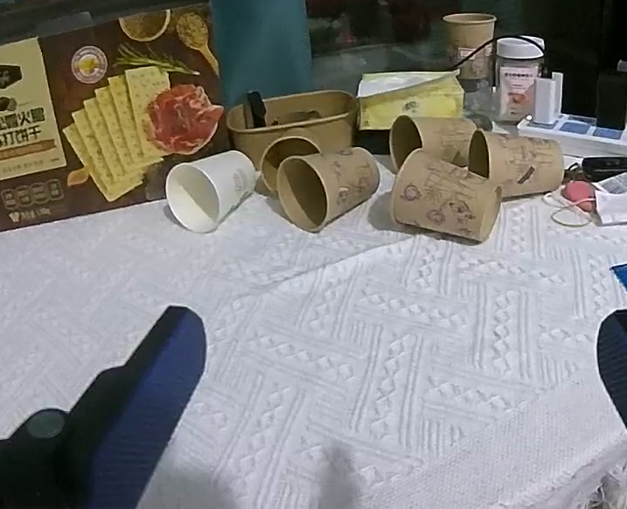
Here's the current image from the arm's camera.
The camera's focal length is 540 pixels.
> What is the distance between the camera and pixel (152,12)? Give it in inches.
20.2 in
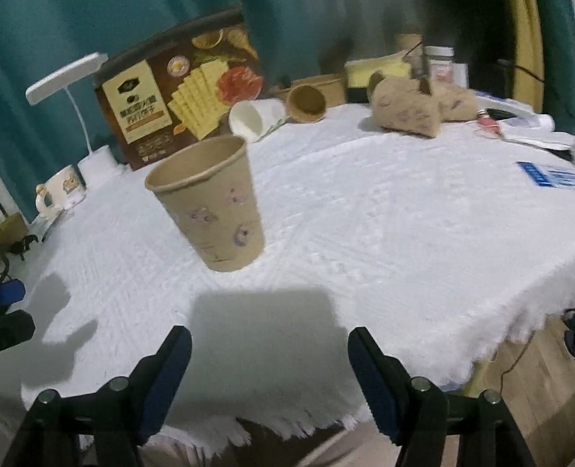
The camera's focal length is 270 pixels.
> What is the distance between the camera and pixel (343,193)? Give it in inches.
9.6 in
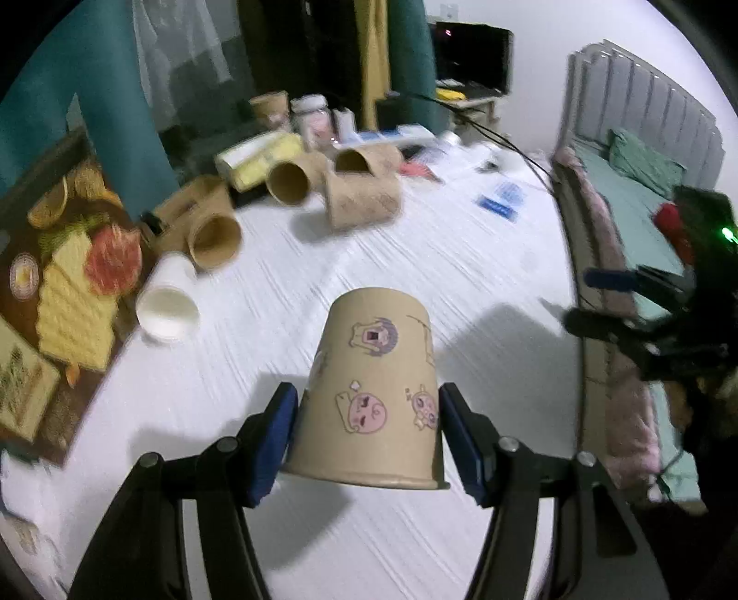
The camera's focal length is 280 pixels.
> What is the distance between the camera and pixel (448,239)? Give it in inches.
12.1 in
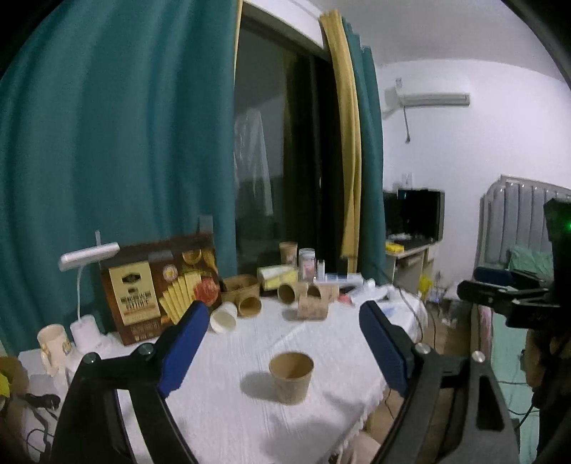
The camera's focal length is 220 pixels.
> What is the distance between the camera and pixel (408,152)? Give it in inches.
72.2 in
